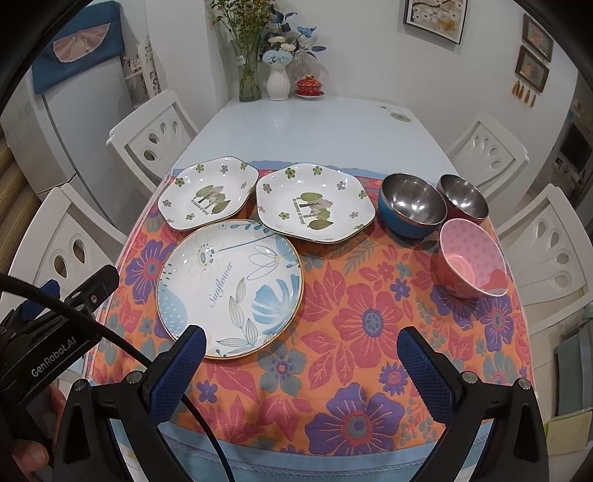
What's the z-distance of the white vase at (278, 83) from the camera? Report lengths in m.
0.666 m.
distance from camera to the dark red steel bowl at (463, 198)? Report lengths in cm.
36.1 cm.
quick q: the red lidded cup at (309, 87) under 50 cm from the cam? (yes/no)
No.
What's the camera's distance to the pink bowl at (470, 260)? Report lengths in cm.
31.7 cm.
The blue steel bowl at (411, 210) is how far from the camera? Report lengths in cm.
35.8 cm.
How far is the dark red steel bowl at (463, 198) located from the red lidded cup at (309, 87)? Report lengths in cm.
69.8 cm.
